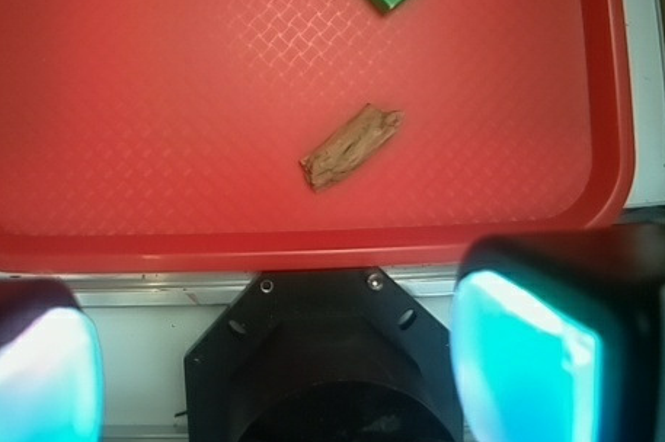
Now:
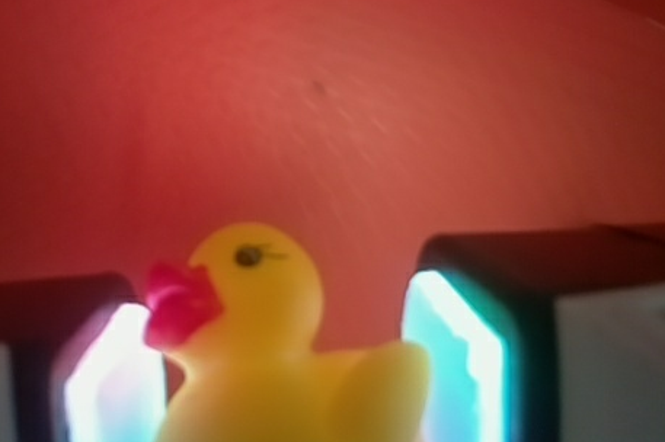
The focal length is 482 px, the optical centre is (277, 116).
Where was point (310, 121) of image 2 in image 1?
out of view
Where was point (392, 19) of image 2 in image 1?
out of view
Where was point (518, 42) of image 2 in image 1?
out of view
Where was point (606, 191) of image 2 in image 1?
out of view
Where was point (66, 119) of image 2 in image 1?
out of view
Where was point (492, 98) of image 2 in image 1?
out of view
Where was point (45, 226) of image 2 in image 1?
out of view
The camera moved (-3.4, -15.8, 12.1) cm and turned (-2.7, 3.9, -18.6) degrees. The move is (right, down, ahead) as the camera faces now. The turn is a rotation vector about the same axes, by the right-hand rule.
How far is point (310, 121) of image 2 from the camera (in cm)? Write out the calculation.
Same point in image 1: out of view, so can't triangulate
Depth ≈ 15.2 cm
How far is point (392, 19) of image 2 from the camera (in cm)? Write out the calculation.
Same point in image 1: out of view, so can't triangulate
Depth ≈ 15.4 cm
